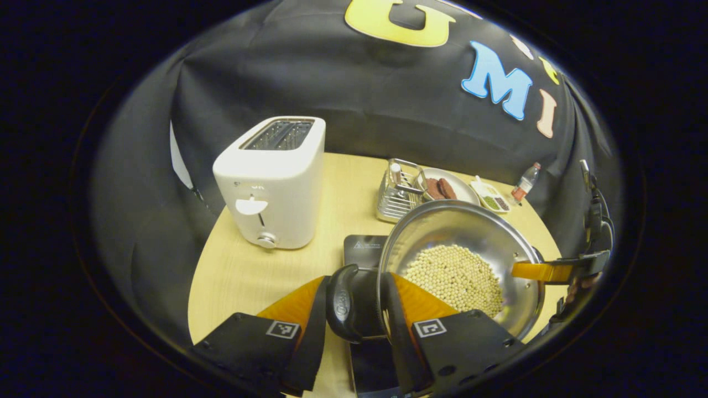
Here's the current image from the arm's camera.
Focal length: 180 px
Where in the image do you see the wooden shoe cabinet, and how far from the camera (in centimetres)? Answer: This photo doesn't show any wooden shoe cabinet.
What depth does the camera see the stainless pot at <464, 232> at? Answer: The stainless pot at <464, 232> sits about 23.9 centimetres away.
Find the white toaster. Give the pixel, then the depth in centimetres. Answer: <274, 182>, 16.4 centimetres
